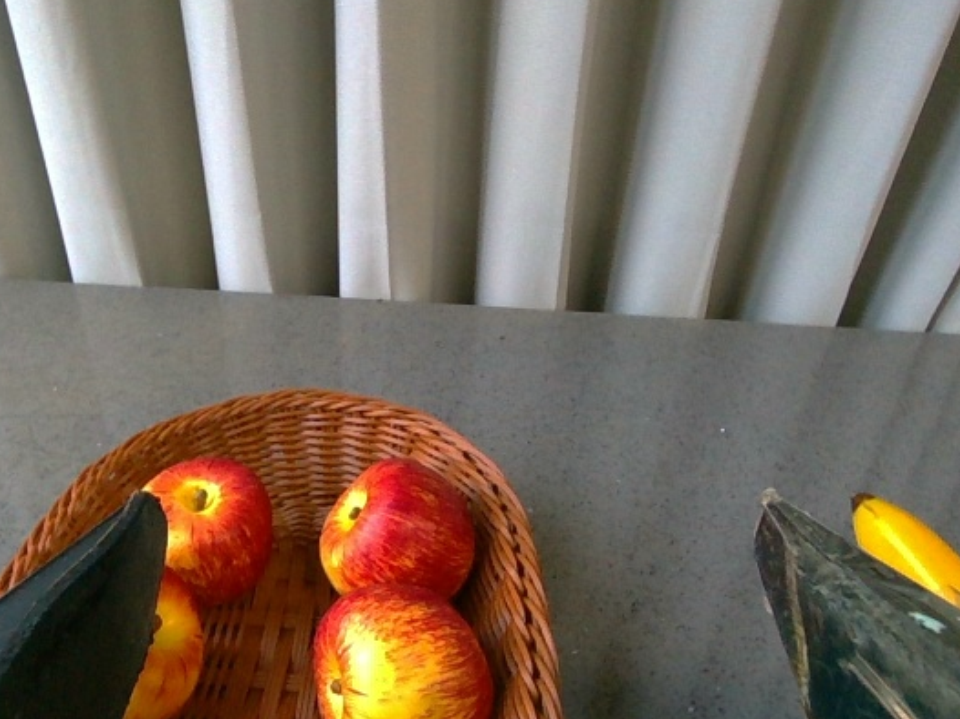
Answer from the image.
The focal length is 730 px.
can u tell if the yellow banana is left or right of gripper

Right.

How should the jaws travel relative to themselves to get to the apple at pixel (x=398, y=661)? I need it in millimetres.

Left by 4 millimeters, then down by 157 millimeters, then forward by 98 millimeters.

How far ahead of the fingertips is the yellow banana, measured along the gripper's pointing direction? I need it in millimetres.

218 millimeters.

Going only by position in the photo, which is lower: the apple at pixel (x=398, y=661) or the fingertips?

The apple at pixel (x=398, y=661).

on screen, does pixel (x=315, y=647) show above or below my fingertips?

Below.

